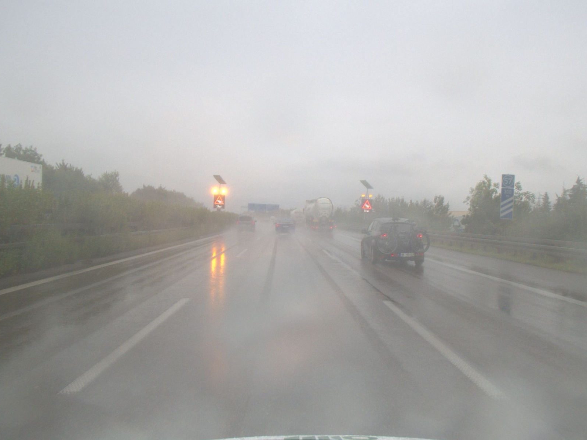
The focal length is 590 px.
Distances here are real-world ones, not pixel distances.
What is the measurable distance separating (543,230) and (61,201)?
73.4 feet

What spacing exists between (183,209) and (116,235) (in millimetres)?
16921

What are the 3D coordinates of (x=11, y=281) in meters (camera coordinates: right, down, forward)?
(-6.41, 1.34, 13.55)

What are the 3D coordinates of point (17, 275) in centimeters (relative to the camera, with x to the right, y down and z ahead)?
(-659, 127, 1424)

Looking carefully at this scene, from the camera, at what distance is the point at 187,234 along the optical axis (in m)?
39.4

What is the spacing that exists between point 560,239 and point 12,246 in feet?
84.5

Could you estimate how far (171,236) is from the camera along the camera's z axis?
33319 millimetres

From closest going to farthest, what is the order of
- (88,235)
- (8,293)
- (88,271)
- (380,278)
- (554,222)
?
(8,293) → (88,271) → (380,278) → (88,235) → (554,222)

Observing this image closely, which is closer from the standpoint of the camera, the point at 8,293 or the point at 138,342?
the point at 138,342

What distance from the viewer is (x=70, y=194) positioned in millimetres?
20554

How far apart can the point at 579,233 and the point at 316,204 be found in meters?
37.4

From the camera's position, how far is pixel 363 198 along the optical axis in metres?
76.4

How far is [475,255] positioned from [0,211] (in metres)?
23.5

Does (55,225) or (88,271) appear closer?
(88,271)

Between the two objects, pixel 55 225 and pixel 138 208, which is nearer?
pixel 55 225

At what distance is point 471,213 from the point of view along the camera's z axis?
30455 mm

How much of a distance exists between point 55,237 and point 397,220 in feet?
33.6

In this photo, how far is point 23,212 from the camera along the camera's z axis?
14.8 m

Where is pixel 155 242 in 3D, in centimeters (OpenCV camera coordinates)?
(-678, 105, 2917)

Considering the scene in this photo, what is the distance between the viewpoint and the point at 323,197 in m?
64.6

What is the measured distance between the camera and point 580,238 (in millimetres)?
28547

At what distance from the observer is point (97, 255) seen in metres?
20.2

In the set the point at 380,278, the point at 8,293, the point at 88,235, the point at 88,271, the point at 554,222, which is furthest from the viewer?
the point at 554,222
